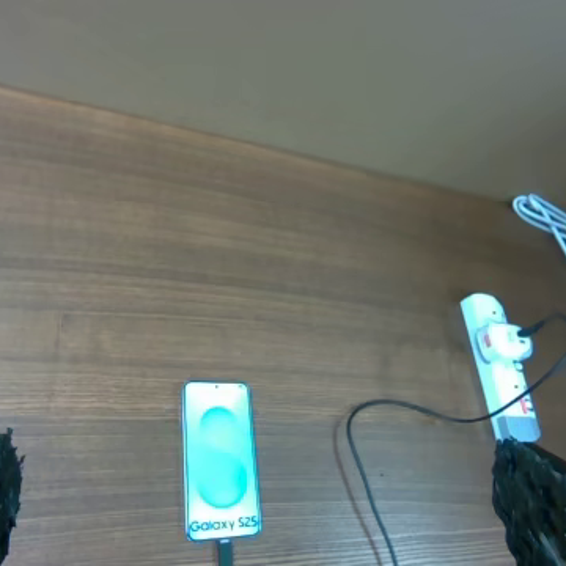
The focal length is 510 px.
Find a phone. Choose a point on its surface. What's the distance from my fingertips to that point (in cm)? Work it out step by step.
Where the fingertips would meet: at (261, 463), depth ≈ 9.5 cm
Phone: at (219, 433), depth ≈ 50.0 cm
Ahead = object depth − fingertip depth = 50.0 − 9.5 = 40.5 cm
Right of the fingertips ≈ -4.6 cm
Down from the fingertips ≈ 11.3 cm
Distance = √(ahead² + right² + down²) = √(40.5² + (-4.6)² + 11.3²) = 42.3 cm
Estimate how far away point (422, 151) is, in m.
0.767
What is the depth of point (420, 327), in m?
0.683
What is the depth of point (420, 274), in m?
0.732
